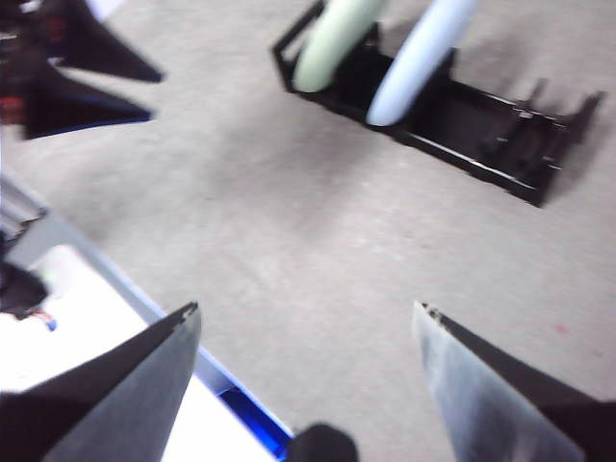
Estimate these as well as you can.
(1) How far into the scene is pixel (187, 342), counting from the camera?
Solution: 0.114 metres
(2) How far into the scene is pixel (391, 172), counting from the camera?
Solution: 0.565 metres
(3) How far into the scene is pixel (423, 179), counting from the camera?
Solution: 0.551 metres
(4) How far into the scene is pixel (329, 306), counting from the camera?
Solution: 0.500 metres
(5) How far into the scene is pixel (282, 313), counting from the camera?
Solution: 0.507 metres
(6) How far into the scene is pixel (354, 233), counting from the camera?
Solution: 0.535 metres
